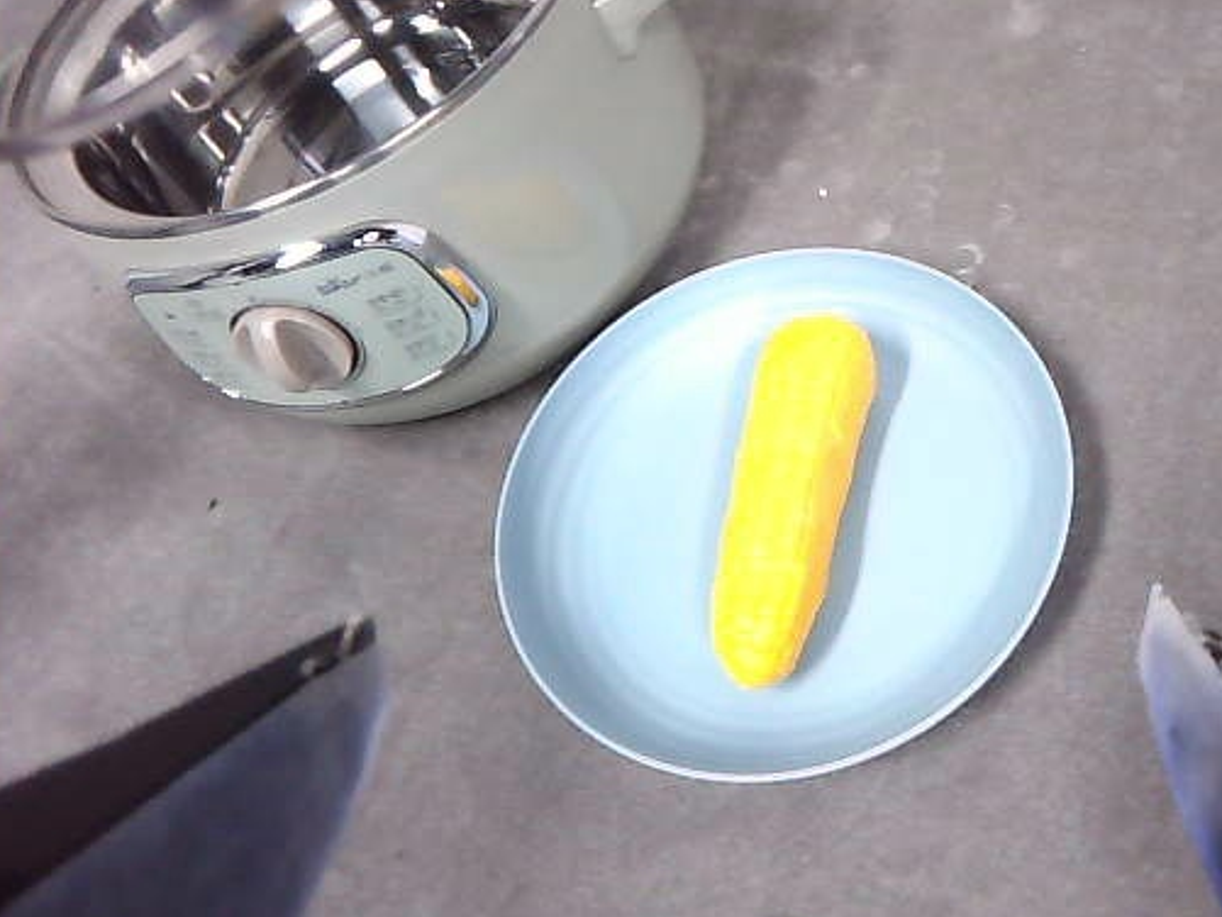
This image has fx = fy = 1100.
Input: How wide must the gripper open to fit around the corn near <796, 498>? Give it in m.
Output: 0.037 m.
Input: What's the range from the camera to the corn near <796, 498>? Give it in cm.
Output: 34.7 cm.
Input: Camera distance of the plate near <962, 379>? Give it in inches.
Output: 15.3 in.
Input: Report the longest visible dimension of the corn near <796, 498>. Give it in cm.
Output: 12.9 cm.
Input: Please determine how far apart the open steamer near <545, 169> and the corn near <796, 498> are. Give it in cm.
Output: 14.1 cm.
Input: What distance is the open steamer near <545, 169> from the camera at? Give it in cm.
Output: 37.2 cm.
